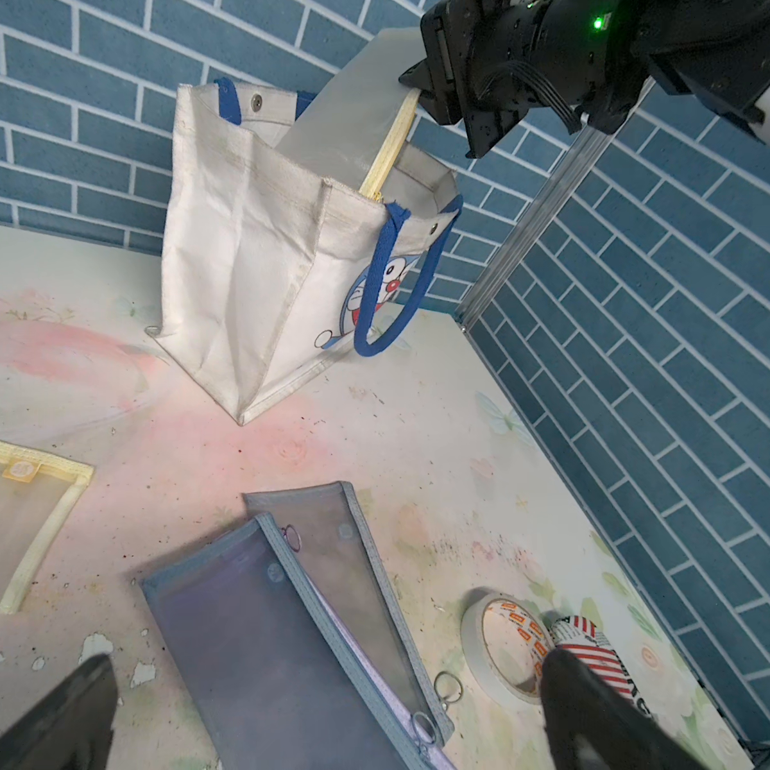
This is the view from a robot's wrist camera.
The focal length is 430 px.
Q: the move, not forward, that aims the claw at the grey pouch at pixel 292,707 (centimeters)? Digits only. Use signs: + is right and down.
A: [-2.6, 23.8]
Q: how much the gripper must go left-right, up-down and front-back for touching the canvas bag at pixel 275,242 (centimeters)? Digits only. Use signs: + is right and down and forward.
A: [-4.6, -4.2, 32.9]
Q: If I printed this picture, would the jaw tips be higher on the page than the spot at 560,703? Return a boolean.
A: true
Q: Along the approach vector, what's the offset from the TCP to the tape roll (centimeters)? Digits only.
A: 22.9
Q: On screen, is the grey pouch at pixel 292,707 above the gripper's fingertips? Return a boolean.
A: false
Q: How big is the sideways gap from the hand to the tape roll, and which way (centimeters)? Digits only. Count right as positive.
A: 17.3
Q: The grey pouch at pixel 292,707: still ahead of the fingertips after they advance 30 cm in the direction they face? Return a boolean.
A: false
